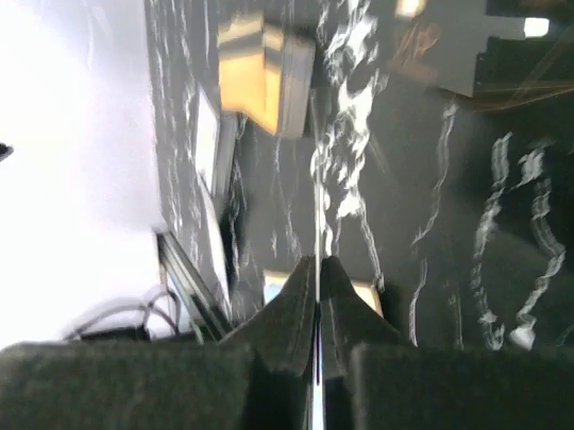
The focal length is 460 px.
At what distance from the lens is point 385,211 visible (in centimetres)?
20.5

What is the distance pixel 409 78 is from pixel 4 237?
0.749 m

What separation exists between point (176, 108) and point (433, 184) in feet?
1.660

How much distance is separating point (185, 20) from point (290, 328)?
1.636 feet

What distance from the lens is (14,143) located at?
28.30 inches

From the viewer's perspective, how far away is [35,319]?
0.786 metres

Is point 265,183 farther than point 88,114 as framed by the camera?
No

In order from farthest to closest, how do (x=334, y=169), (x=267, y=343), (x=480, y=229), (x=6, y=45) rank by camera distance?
(x=6, y=45)
(x=334, y=169)
(x=480, y=229)
(x=267, y=343)

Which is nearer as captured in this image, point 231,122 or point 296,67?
point 296,67

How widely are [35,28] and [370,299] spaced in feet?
2.286

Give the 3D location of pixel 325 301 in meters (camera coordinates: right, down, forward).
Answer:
(0.009, 0.019, 0.102)

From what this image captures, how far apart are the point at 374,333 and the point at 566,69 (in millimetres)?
89

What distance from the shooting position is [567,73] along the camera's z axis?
0.377 ft

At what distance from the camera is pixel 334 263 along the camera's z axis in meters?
0.132

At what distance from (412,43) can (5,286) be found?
0.783 meters

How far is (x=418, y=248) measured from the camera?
0.185 m

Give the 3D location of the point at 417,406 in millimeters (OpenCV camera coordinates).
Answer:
(9, 13, 31)

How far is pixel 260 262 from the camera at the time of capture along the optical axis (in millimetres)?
380

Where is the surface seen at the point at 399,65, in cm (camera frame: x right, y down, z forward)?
(4.5, -6.0, 18.0)

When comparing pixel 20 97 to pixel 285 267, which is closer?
pixel 285 267

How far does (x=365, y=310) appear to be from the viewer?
0.312ft

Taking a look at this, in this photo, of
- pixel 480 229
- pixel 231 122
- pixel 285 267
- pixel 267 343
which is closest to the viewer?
pixel 267 343

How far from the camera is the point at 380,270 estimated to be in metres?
0.215
